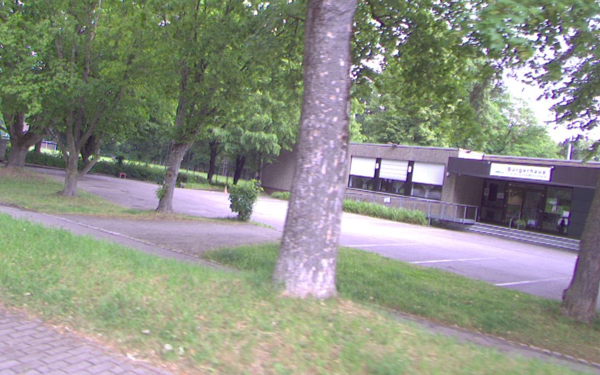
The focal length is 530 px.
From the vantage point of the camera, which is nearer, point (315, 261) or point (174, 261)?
point (315, 261)

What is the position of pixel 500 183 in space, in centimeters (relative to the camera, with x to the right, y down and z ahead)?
(1241, -25, 3356)

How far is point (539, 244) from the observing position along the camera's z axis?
85.5 ft

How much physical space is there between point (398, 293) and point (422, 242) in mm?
10751

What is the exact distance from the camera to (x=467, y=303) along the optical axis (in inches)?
418

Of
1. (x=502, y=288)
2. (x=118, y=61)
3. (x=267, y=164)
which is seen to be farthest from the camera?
(x=267, y=164)

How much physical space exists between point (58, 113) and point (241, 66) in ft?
22.3

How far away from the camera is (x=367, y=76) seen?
10.8m

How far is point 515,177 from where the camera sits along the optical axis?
2707 cm

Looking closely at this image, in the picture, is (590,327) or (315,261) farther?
(590,327)

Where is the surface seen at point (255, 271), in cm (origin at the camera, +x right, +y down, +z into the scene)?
(-96, 173, 1123)

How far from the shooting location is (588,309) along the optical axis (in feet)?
33.7

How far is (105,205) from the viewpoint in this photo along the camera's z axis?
18495mm

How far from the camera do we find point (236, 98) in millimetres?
14069

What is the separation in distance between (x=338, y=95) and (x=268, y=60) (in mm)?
6400

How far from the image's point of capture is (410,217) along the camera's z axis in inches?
1166

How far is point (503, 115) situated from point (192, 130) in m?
66.0

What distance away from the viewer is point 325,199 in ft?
17.9

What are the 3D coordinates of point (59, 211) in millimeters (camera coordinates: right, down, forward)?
(-7101, 682, 15149)

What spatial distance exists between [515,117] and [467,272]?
7002 centimetres

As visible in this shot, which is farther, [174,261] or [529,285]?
[529,285]

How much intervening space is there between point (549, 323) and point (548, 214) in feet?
92.7

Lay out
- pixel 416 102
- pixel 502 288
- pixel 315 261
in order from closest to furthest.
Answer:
pixel 315 261 → pixel 416 102 → pixel 502 288
